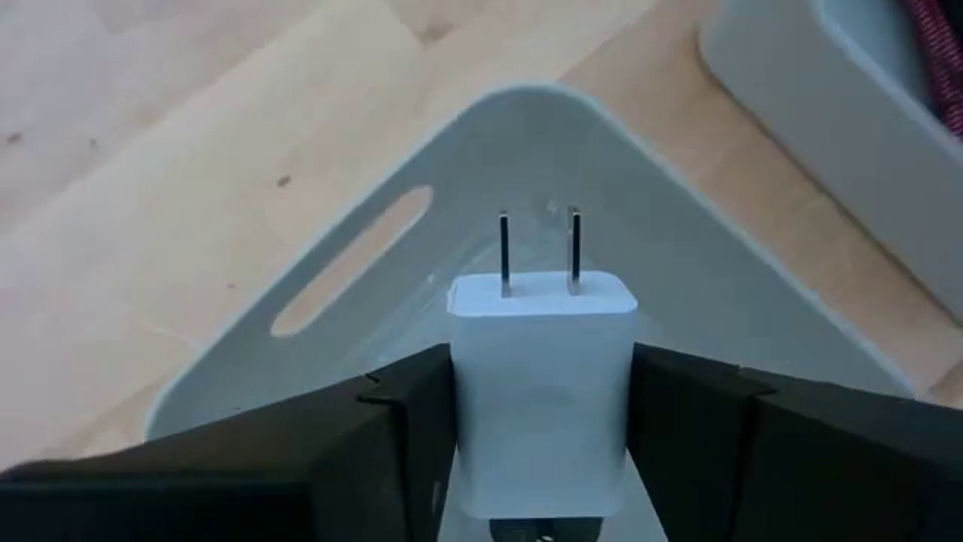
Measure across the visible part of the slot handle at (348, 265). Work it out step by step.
True span ≈ 8.6 cm
Edges: (275, 336), (430, 187)
Span in pixels = √((430 - 275)² + (336 - 187)²) = 215 px
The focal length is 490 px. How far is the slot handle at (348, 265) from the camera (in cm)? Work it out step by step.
Distance from the camera = focal length × true span / span in pixels = 490 × 8.6 / 215 = 19.6 cm
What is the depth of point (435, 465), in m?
0.081
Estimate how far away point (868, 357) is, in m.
0.189
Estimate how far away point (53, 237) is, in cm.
19.5
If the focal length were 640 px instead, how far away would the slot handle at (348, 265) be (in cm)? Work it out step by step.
Distance from the camera = focal length × true span / span in pixels = 640 × 8.6 / 215 = 25.6 cm
